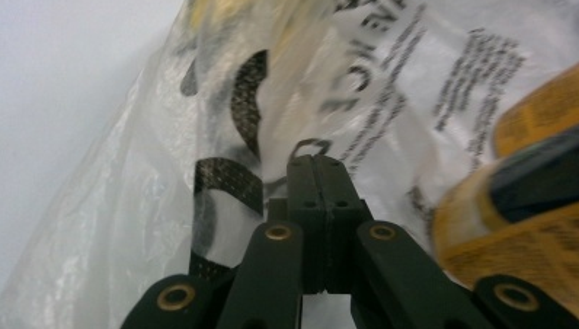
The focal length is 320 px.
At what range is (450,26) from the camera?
0.578ft

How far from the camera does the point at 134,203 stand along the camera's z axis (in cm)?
9.1

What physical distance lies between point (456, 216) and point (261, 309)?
0.086 meters

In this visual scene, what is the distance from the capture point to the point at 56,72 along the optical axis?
0.422ft

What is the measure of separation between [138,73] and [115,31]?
0.029 m

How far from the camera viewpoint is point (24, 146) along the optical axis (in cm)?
11.2

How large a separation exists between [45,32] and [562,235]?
20.1 centimetres

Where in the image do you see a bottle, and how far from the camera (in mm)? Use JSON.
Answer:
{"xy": [527, 211], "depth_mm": 85}

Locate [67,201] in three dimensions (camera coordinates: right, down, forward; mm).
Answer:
(-77, 13, 106)

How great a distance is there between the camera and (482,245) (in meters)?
0.097

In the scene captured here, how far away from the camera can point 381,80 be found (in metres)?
0.154

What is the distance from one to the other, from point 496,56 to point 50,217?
22.2 cm

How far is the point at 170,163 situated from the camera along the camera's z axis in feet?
0.317

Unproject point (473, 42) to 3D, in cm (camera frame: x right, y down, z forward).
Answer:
(10.2, -6.7, 17.6)

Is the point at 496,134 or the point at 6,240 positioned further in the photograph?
the point at 496,134

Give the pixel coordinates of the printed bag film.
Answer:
(154, 205)

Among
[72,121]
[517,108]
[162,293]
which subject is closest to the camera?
[162,293]

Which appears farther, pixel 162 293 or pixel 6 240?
pixel 6 240

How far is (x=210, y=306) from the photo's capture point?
0.057 metres
